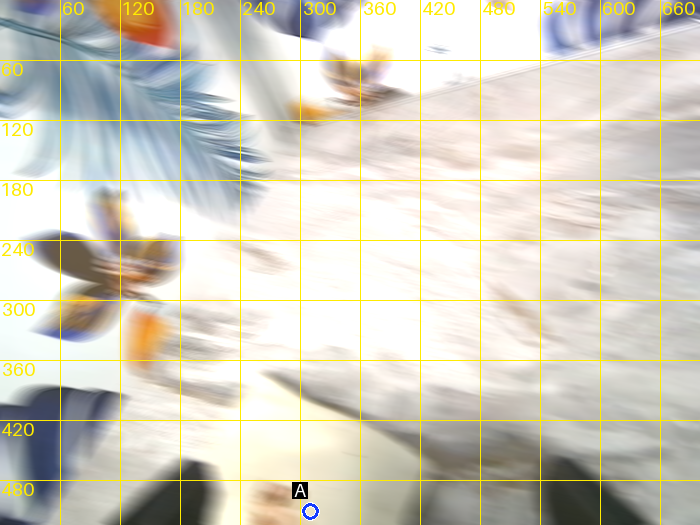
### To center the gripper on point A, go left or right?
left

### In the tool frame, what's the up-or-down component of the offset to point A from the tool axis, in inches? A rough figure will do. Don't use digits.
three inches down

